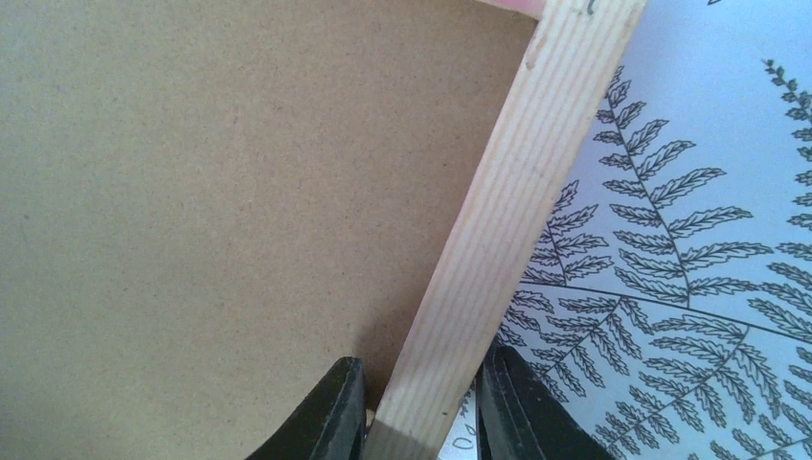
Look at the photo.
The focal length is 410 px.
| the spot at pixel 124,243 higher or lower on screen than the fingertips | higher |
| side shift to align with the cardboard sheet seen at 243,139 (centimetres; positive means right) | -4.6 |
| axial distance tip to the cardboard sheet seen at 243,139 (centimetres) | 3.4 |
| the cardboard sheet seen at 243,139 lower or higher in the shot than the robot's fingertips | higher |
